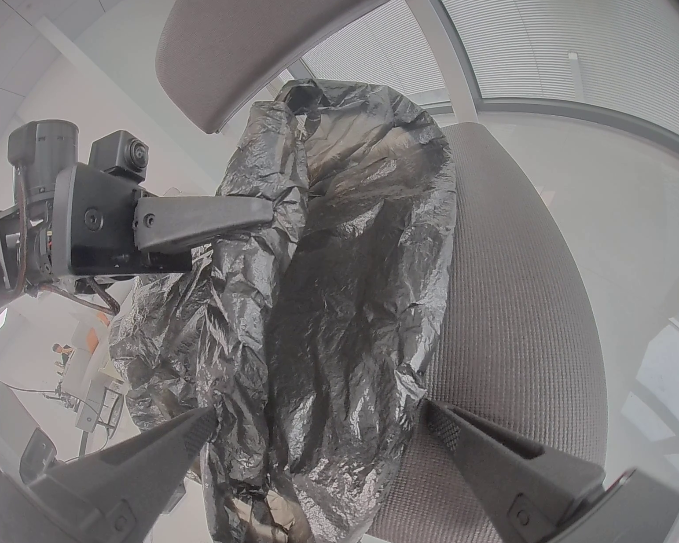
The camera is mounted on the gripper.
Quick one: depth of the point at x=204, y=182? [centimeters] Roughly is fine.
160 cm.
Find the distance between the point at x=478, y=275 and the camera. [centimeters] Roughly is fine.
11 cm.
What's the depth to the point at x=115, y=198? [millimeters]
72 mm.
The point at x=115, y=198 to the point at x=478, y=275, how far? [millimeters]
182 mm.
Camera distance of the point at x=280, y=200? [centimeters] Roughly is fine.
12 cm.
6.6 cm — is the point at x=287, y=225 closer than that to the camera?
Nope.
